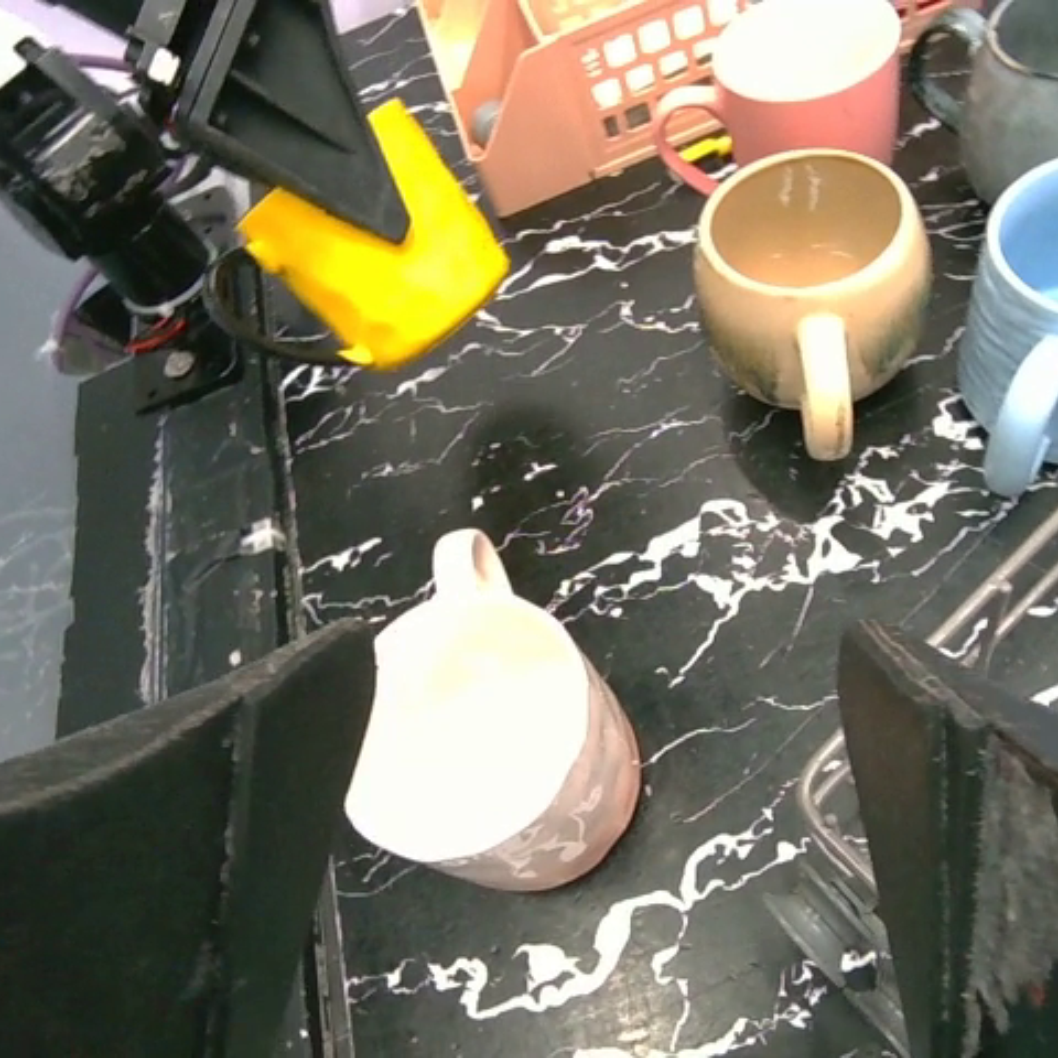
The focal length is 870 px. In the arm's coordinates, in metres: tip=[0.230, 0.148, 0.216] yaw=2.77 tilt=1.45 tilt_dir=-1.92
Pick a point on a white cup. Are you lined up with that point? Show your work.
White cup: pixel (499, 770)
Where the gripper would land if lowered vertically: (743, 874)
Gap right in the image: about -0.071 m
Gap up in the image: about 0.024 m
Image right, in the arm's axes = (cos(yaw), sin(yaw)) = (cos(2.77), sin(2.77)) = (-0.932, 0.363)
Image up, in the arm's axes = (-sin(yaw), cos(yaw)) = (-0.363, -0.932)
Move = gap right * image right + gap up * image up = -0.071 * (-0.932, 0.363) + 0.024 * (-0.363, -0.932) = (0.057, -0.048) m
New position = tip + move = (0.230, 0.148) + (0.057, -0.048) = (0.287, 0.100) m
Distance to move = sqrt(0.057^2 + (-0.048)^2) = 0.075 m
Lined up (within 0.02 m)? 0.075 >= 0.02, so no
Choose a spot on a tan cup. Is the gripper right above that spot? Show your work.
Tan cup: pixel (812, 241)
Where the gripper would land if lowered vertically: (743, 874)
Gap right in the image: about 0.057 m
Gap up in the image: about 0.257 m
Image right, in the arm's axes = (cos(yaw), sin(yaw)) = (cos(2.77), sin(2.77)) = (-0.932, 0.363)
Image up, in the arm's axes = (-sin(yaw), cos(yaw)) = (-0.363, -0.932)
Move = gap right * image right + gap up * image up = 0.057 * (-0.932, 0.363) + 0.257 * (-0.363, -0.932) = (-0.146, -0.219) m
New position = tip + move = (0.230, 0.148) + (-0.146, -0.219) = (0.084, -0.071) m
Distance to move = sqrt((-0.146)^2 + (-0.219)^2) = 0.263 m
Lined up (within 0.02 m)? 0.263 >= 0.02, so no
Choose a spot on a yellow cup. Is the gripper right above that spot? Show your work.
Yellow cup: pixel (391, 298)
Where the gripper would land if lowered vertically: (743, 874)
Gap right in the image: about -0.117 m
Gap up in the image: about 0.209 m
Image right, in the arm's axes = (cos(yaw), sin(yaw)) = (cos(2.77), sin(2.77)) = (-0.932, 0.363)
Image up, in the arm's axes = (-sin(yaw), cos(yaw)) = (-0.363, -0.932)
Move = gap right * image right + gap up * image up = -0.117 * (-0.932, 0.363) + 0.209 * (-0.363, -0.932) = (0.033, -0.237) m
New position = tip + move = (0.230, 0.148) + (0.033, -0.237) = (0.263, -0.089) m
Distance to move = sqrt(0.033^2 + (-0.237)^2) = 0.239 m
Lined up (within 0.02 m)? 0.239 >= 0.02, so no
